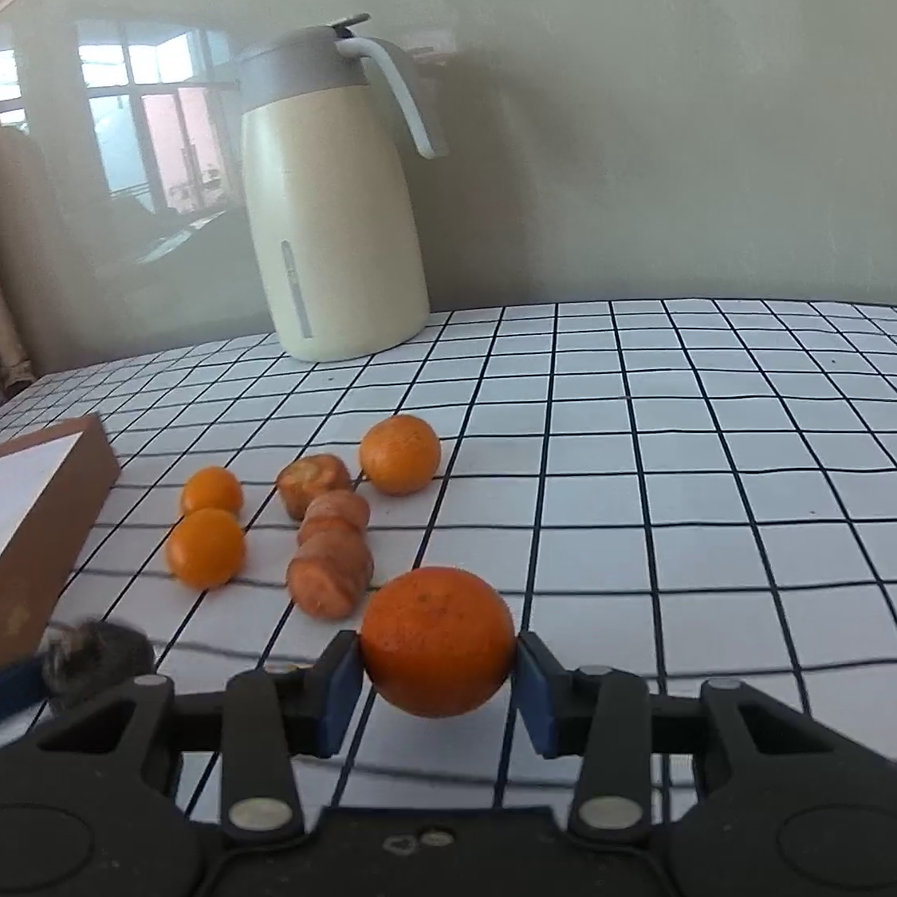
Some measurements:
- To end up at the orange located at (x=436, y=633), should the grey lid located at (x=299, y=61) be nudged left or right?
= right
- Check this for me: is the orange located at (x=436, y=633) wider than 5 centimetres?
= No.
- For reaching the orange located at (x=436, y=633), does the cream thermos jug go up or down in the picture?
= down
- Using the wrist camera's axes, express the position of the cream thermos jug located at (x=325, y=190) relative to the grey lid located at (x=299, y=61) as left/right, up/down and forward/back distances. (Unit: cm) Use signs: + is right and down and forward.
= [+1.8, +9.1, +5.1]
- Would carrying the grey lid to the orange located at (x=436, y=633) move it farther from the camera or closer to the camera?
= closer
